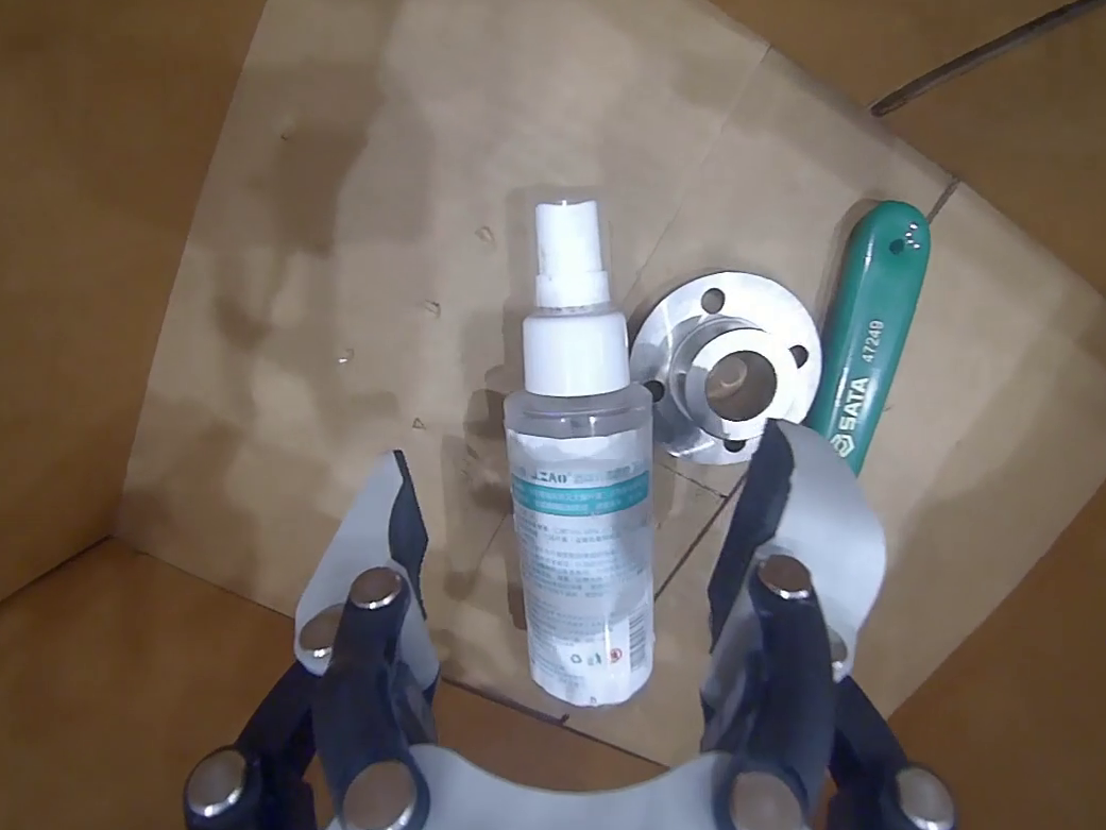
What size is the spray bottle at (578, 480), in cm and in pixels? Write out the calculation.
True size ≈ 12.7 cm
Endpoints: (576, 203), (581, 705)
Size in pixels = sqrt((581 - 576)^2 + (705 - 203)^2) = 502 px
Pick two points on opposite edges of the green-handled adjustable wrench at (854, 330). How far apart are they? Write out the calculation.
True size ≈ 2.2 cm
Endpoints: (826, 322), (903, 345)
Size in pixels = sqrt((903 - 826)^2 + (345 - 322)^2) = 80 px
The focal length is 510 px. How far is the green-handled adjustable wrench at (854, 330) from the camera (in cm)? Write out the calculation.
Distance = focal length * true size / size in pixels = 510 * 2.2 / 80 = 14.0 cm
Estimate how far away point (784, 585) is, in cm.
7.9
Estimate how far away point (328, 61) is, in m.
0.12
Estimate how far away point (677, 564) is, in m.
0.17
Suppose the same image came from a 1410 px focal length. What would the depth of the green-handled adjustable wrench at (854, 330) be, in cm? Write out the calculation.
Distance = focal length * true size / size in pixels = 1410 * 2.2 / 80 = 38.8 cm
